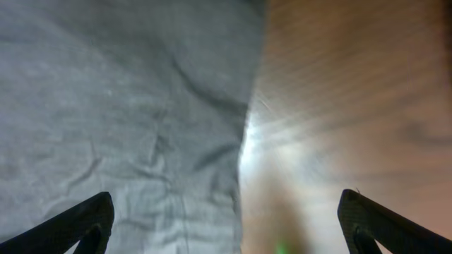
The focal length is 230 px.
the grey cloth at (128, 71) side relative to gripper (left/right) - left
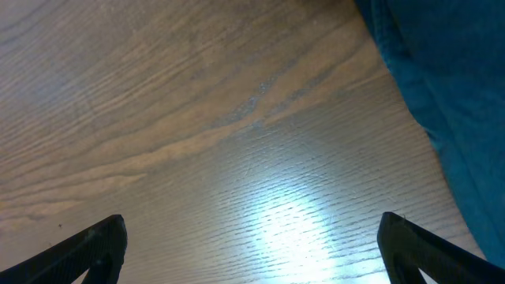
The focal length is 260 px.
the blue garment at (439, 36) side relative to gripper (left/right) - right
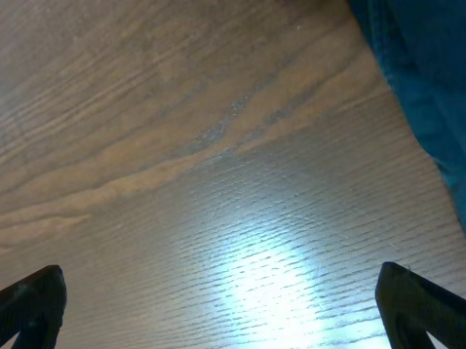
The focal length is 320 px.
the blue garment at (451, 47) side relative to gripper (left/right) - right
